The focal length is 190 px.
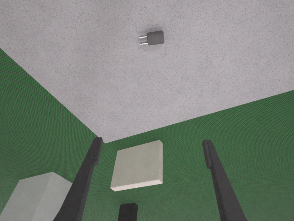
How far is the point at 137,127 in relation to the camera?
1.841ft

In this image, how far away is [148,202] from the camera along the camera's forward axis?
269.0 cm

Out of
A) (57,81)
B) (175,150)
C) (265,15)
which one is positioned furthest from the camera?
(175,150)

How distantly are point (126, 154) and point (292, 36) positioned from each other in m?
1.519

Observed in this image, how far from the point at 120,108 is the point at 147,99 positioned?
7.9 centimetres

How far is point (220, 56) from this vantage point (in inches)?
15.19

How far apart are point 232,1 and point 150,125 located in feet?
1.138

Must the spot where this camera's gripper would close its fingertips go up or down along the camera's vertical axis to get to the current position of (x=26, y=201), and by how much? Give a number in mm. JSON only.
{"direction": "down", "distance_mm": 945}

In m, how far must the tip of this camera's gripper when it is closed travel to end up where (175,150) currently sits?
1.659

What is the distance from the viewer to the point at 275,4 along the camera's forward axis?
1.037 ft

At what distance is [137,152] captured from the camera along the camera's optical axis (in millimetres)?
1666

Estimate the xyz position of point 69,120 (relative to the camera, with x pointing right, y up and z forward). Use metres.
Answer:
(-0.617, -0.078, 1.541)

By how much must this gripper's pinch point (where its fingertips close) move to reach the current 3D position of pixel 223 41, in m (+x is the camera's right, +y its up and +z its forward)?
(0.140, 0.150, 0.229)

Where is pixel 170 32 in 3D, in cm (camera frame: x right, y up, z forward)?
(4.4, 14.3, 36.0)

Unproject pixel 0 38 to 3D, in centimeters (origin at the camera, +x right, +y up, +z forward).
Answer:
(-29.3, 14.5, 38.9)

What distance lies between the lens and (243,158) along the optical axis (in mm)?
1758

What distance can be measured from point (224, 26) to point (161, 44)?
0.117 metres

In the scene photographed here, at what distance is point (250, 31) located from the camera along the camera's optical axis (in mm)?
348

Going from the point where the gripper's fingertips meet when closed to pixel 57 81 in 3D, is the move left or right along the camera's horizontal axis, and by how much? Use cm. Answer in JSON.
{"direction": "left", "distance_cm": 21.6}

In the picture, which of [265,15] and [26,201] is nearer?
[265,15]

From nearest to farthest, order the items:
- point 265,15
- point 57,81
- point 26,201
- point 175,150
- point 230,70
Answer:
1. point 265,15
2. point 230,70
3. point 57,81
4. point 175,150
5. point 26,201

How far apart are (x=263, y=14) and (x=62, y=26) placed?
0.357m

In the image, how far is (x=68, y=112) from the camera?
1.480 m

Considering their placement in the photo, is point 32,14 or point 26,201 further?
point 26,201

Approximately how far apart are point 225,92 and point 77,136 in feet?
4.922

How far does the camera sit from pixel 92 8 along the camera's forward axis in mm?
339
